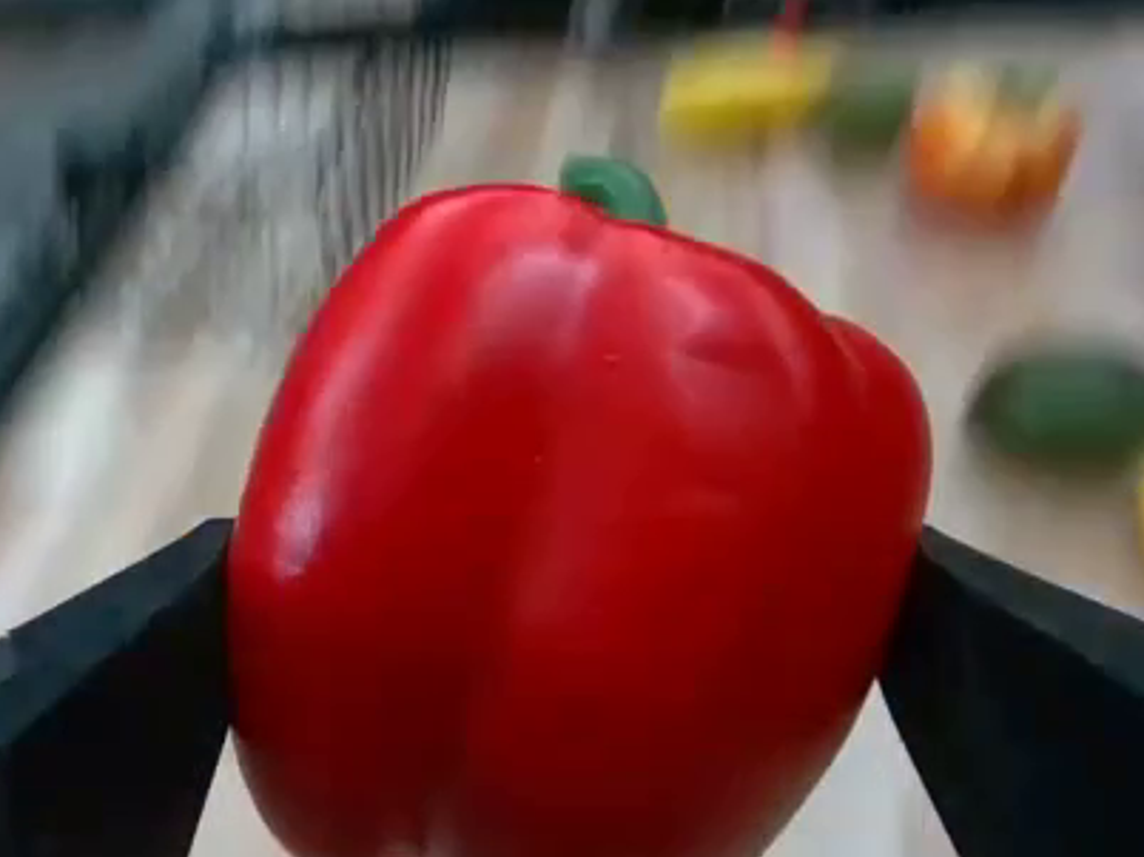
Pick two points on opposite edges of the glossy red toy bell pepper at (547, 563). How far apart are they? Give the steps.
True size ≈ 6.6 cm
Endpoints: (253, 465), (874, 672)
Apparent size = √((874 − 253)² + (672 − 465)²) = 655 px
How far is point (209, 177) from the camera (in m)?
0.667
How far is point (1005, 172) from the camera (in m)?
0.458
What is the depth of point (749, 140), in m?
0.578
